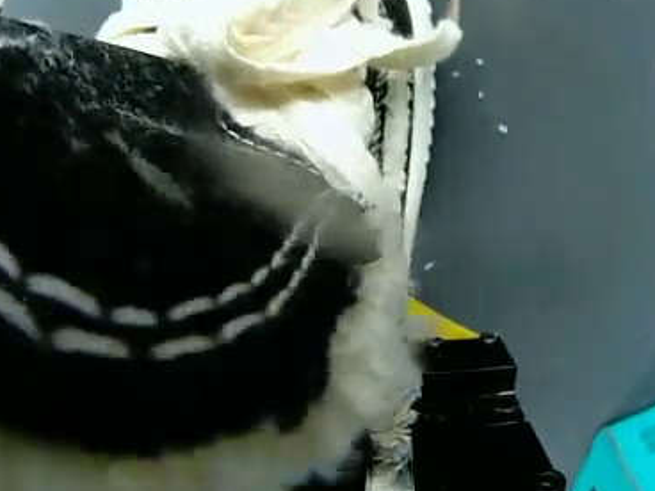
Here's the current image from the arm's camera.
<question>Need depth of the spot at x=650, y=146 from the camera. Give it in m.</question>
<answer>I'd estimate 0.115 m.</answer>
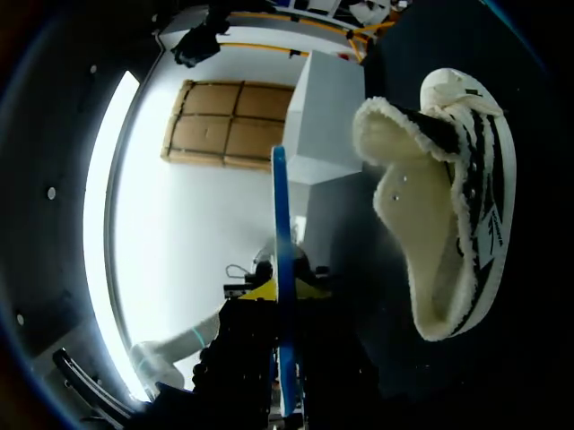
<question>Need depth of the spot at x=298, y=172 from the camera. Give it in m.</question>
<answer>I'd estimate 0.511 m.</answer>
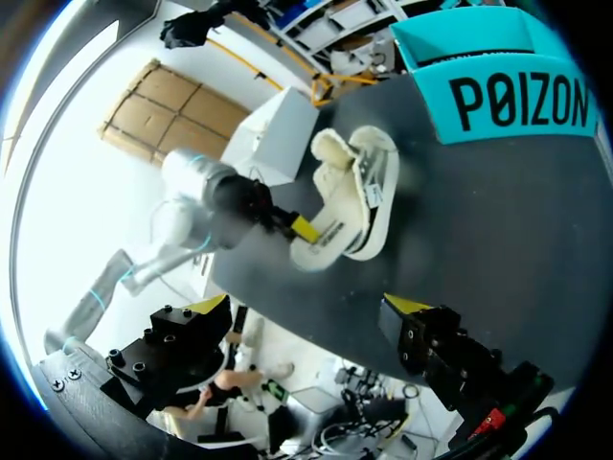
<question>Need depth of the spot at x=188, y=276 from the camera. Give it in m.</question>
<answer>I'd estimate 1.401 m.</answer>
